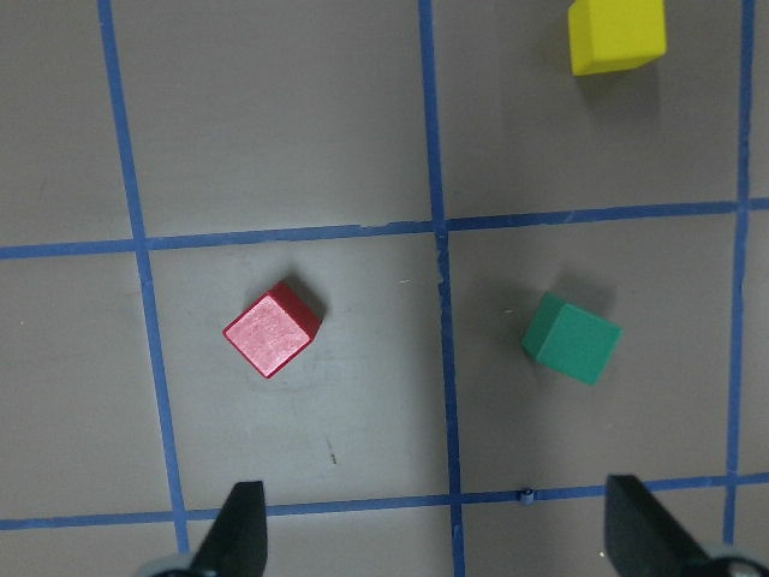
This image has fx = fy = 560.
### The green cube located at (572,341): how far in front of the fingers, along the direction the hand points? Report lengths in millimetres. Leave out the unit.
250

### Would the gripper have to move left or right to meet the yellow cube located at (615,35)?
right

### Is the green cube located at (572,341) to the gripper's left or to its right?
right

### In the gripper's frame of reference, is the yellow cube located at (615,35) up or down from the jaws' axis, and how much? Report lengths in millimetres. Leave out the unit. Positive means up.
203

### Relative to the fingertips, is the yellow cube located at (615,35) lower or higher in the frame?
Higher.

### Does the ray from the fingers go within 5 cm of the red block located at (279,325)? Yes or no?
No.

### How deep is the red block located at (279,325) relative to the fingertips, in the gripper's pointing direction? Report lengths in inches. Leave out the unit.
9.7

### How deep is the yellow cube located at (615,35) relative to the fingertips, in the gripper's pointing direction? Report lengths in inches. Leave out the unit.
9.4

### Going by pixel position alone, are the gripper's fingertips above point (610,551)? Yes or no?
Yes.

